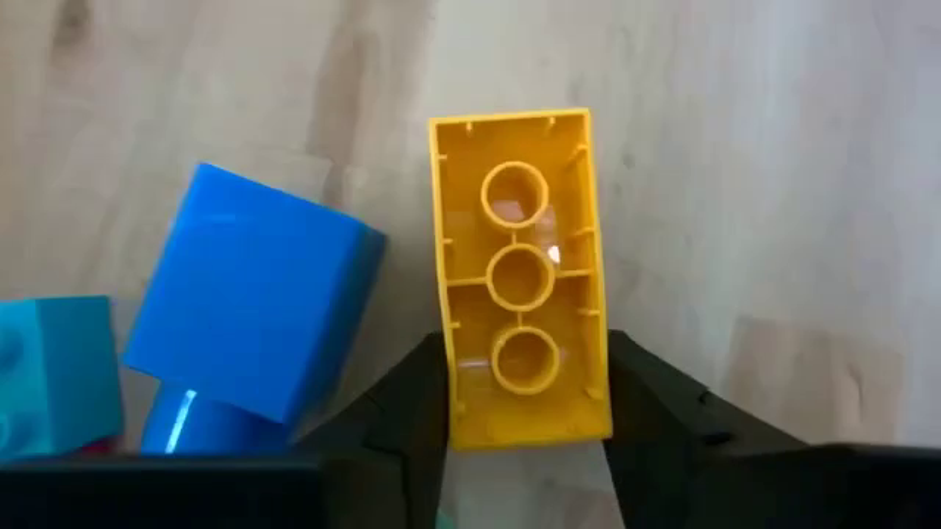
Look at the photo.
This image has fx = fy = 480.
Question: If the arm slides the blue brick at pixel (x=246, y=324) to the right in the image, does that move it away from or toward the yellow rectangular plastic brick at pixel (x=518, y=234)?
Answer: toward

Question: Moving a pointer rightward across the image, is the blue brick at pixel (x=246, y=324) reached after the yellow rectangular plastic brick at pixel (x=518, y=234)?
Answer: no

